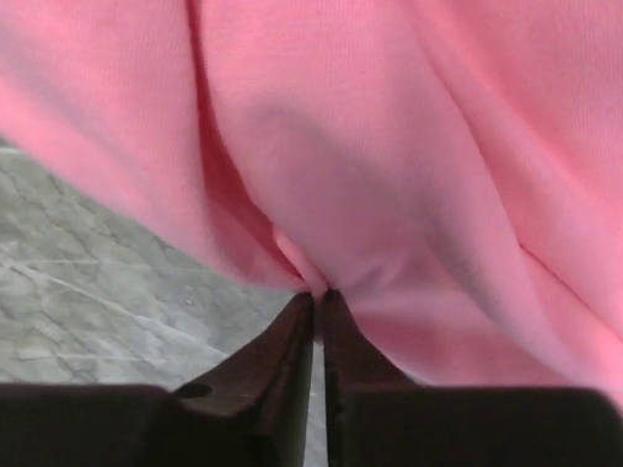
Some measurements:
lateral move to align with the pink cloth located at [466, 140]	0.033 meters to the right
